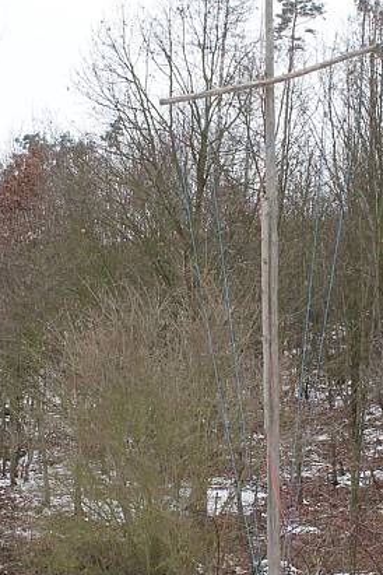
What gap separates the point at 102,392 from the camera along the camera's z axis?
11.9m

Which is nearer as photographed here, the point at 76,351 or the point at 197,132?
the point at 76,351

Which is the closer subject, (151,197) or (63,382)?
(63,382)

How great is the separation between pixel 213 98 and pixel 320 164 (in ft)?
12.1

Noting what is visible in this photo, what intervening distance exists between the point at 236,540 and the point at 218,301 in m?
4.21

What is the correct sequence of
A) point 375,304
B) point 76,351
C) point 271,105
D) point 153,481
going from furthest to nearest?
point 375,304
point 76,351
point 153,481
point 271,105

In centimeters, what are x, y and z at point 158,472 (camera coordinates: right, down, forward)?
(-40, 226, 1131)

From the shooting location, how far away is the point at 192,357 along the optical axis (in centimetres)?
1216

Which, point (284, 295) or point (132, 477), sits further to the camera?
point (284, 295)

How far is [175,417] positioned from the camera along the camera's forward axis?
456 inches

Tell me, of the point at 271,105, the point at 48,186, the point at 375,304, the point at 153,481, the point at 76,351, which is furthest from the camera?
the point at 48,186

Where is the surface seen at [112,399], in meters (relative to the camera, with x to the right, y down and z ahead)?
(-1.00, 1.41, 11.73)

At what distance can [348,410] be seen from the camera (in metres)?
18.6

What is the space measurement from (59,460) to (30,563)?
160cm

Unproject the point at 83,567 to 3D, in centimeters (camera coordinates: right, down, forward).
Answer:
(-136, 350, 1149)

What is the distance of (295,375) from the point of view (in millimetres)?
16465

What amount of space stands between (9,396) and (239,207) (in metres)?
6.40

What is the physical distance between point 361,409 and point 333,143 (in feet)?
21.2

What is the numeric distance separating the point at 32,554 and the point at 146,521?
7.07 feet

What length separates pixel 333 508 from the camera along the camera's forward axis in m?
14.0

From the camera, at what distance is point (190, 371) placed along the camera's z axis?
39.7ft

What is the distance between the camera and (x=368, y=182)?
1864 centimetres

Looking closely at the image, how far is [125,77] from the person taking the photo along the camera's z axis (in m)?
19.9
